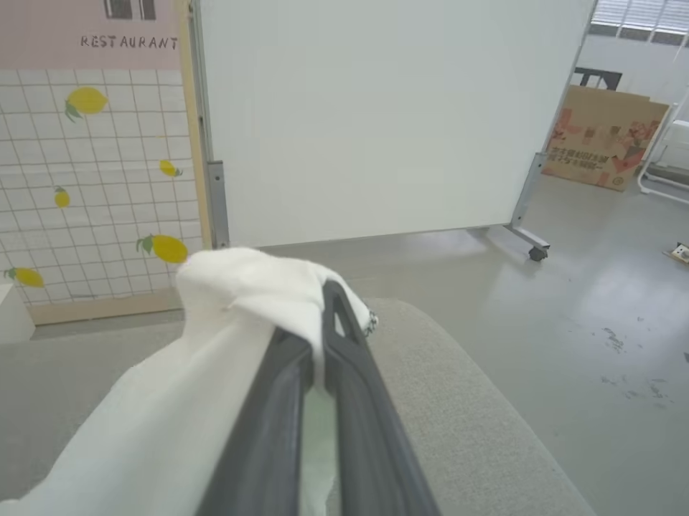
The estimated depth of the grey floor at (600, 322) from the camera is 1184 mm.
Measured from the camera, the cardboard box at (607, 136) is 2090 mm away.
Comparing the point at (425, 165) with the point at (317, 31), the object at greater depth is the point at (425, 165).
Of the point at (50, 436) and the point at (126, 85), the camera is closer to the point at (50, 436).
Between the point at (144, 125) and the point at (667, 327), the object deeper in the scene is the point at (667, 327).
The point at (116, 103) has a depth from the camera of 656 mm.
